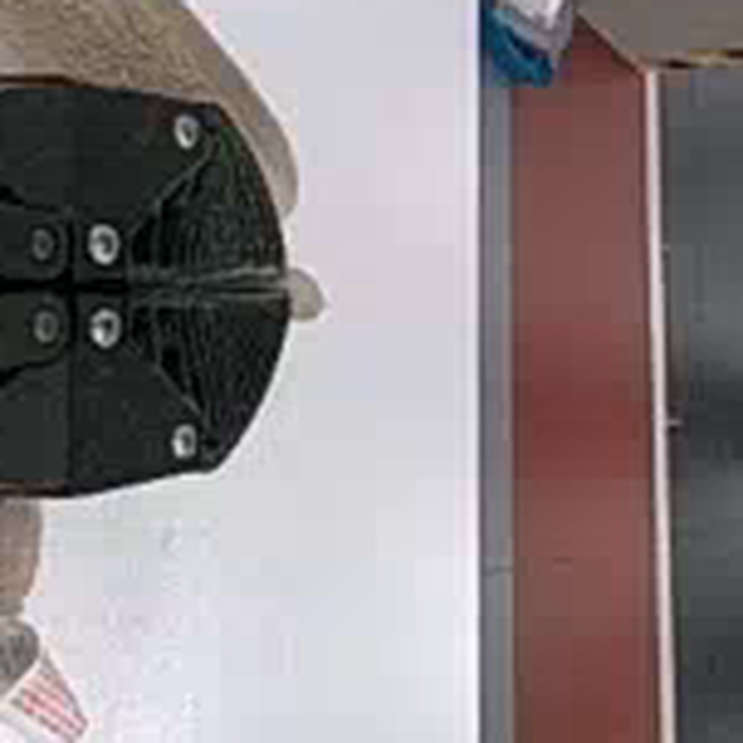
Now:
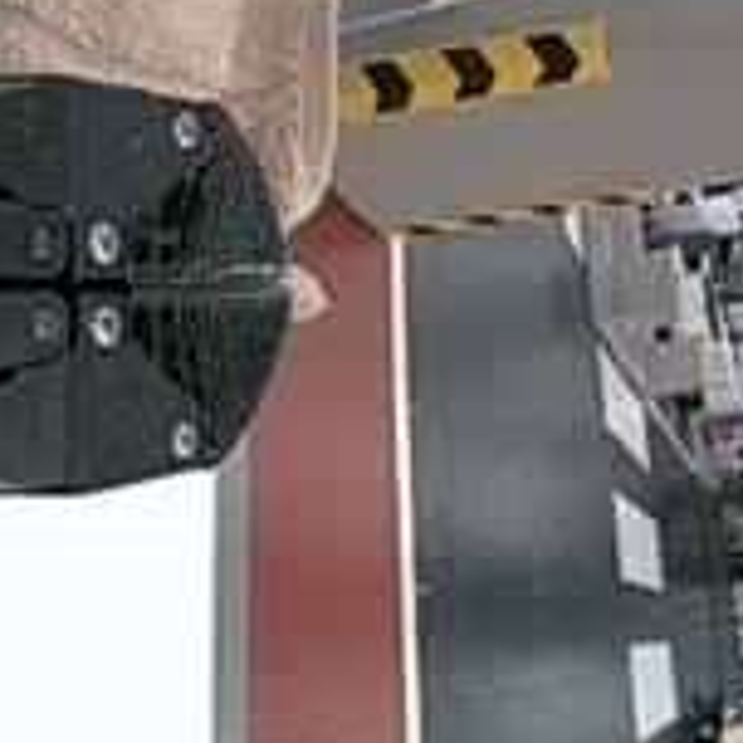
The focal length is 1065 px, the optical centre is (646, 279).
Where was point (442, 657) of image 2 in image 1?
[689, 480]
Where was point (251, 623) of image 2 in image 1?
[516, 453]
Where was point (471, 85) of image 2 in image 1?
out of view
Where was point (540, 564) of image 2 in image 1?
out of view
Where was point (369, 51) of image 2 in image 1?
out of view
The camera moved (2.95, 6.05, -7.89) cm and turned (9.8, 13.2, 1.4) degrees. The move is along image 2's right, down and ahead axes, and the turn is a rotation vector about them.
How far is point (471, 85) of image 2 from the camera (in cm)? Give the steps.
Same point in image 1: out of view, so can't triangulate
Estimated depth ≈ 234.4 cm
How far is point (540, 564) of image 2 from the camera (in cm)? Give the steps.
Same point in image 1: out of view, so can't triangulate
Estimated depth ≈ 446.4 cm
